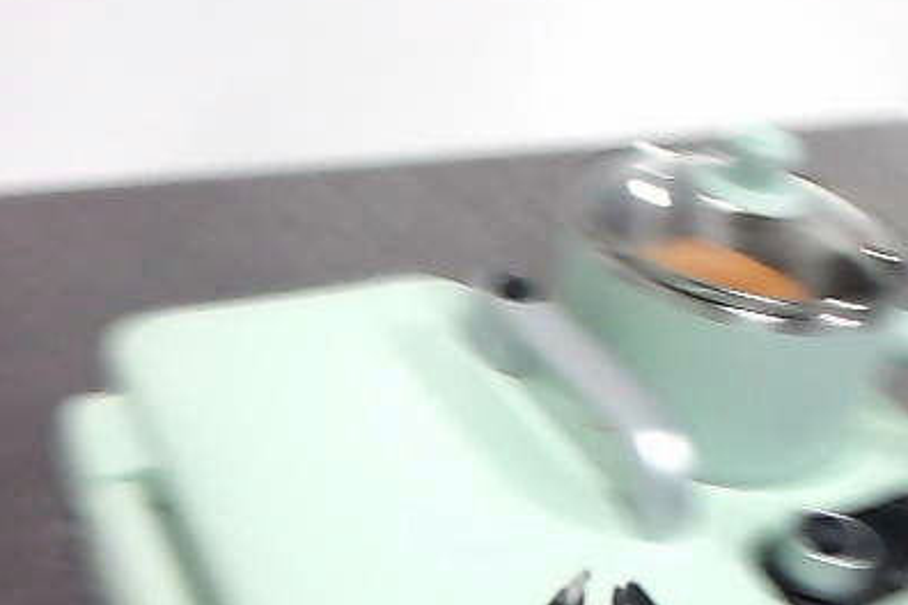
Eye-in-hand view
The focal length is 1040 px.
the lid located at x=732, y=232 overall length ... 153 millimeters.
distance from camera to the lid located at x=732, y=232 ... 455 millimeters.
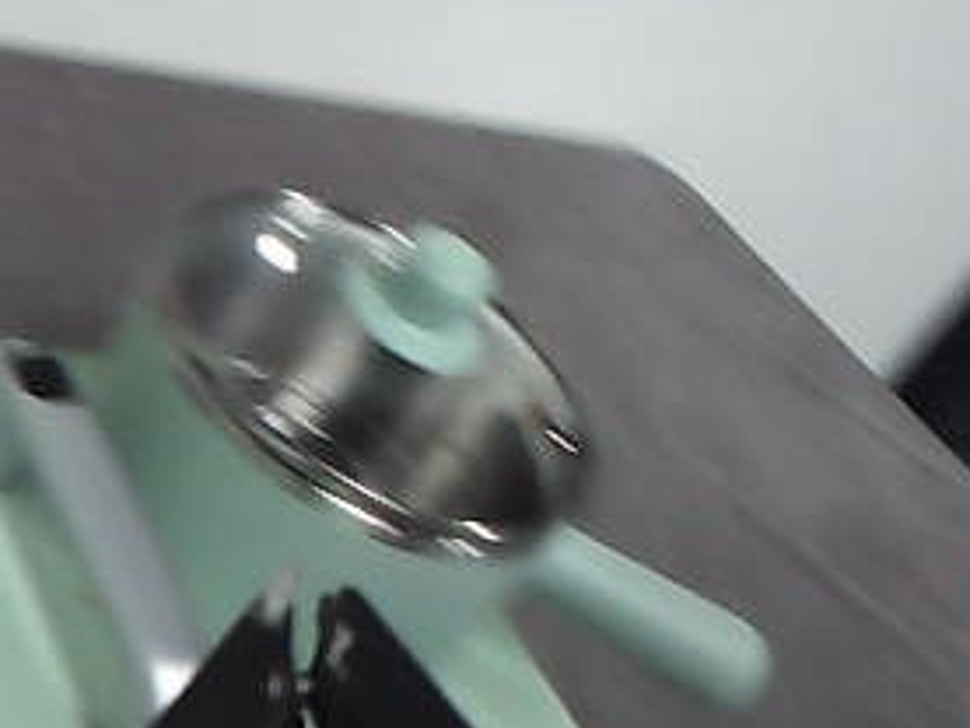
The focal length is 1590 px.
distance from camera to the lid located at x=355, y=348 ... 488 millimeters.
